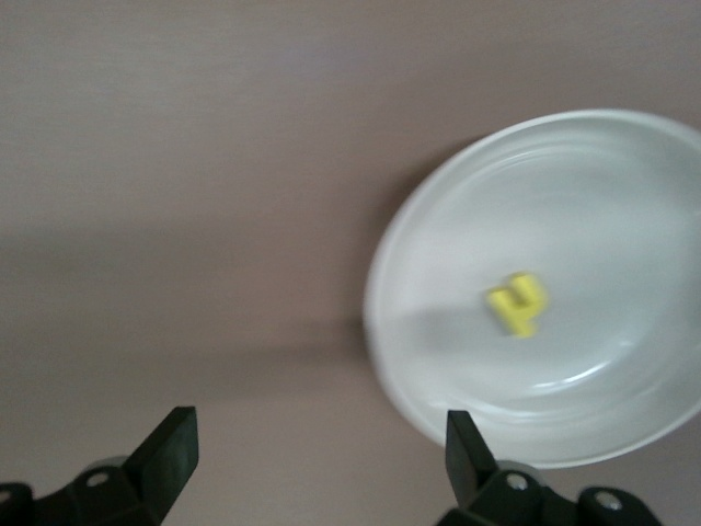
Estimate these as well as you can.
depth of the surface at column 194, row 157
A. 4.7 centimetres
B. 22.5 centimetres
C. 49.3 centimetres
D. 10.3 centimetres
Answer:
B
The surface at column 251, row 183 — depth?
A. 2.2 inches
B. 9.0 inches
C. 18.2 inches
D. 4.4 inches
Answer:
B
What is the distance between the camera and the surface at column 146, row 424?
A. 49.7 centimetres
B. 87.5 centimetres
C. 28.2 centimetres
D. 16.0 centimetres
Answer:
C
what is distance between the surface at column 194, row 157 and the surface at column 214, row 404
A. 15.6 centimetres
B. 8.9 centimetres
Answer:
A
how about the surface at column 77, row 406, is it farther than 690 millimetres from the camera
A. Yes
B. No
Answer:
B
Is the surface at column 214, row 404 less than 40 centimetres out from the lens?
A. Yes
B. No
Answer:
A
